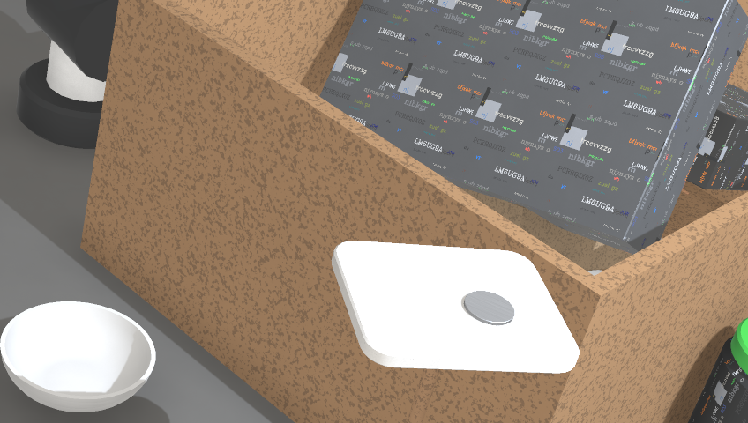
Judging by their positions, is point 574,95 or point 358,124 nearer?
point 358,124

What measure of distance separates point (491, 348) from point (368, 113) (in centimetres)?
44.8

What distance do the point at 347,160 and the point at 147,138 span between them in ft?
0.607

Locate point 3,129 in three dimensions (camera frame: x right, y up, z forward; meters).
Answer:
(-0.306, 0.068, 1.177)

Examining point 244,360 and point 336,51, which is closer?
point 244,360

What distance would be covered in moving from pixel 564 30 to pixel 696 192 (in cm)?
40.8

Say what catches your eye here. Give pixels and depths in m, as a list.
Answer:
- bowl [77, 355]: 0.953 m

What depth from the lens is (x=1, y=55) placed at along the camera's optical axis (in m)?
1.281

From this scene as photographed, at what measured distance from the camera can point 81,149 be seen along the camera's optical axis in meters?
1.180

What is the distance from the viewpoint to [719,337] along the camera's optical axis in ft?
3.231

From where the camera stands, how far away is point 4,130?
1.176 m

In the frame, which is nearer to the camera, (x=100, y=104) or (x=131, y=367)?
(x=131, y=367)

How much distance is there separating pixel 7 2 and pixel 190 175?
0.505 m

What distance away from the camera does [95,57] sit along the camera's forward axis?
3.734 feet

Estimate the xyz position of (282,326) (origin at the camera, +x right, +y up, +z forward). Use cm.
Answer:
(-6.0, -7.6, 93.7)

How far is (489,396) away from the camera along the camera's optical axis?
83.2 cm

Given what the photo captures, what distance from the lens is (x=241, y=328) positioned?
965mm

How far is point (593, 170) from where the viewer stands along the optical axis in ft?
3.202
